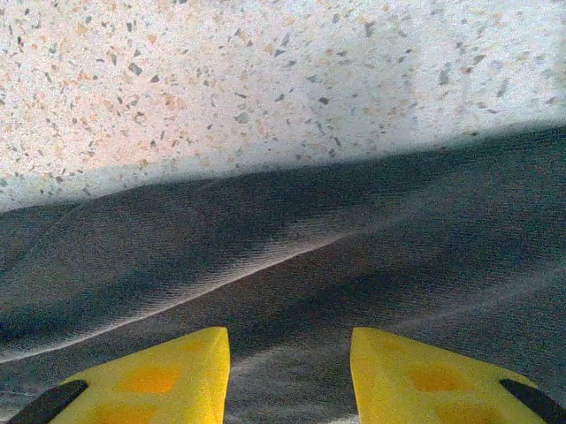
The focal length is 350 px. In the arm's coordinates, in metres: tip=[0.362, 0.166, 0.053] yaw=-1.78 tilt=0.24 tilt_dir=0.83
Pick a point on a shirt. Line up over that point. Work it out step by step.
Shirt: pixel (353, 247)
Going straight down, the gripper lands at: (307, 283)
Gap right in the picture ≈ 0.016 m
Gap up in the picture ≈ 0.014 m
Picture right, in the arm's axes = (cos(yaw), sin(yaw)) = (cos(-1.78), sin(-1.78)) = (-0.208, -0.978)
Picture up, in the arm's axes = (-sin(yaw), cos(yaw)) = (0.978, -0.208)
Move = gap right × picture right + gap up × picture up = 0.016 × (-0.208, -0.978) + 0.014 × (0.978, -0.208) = (0.010, -0.019) m
Target = tip + move = (0.362, 0.166) + (0.010, -0.019) = (0.372, 0.147) m
Length of the move = √(0.010² + (-0.019)²) = 0.021 m
Already lined up (within 0.02 m)? 0.021 ≥ 0.02, so no
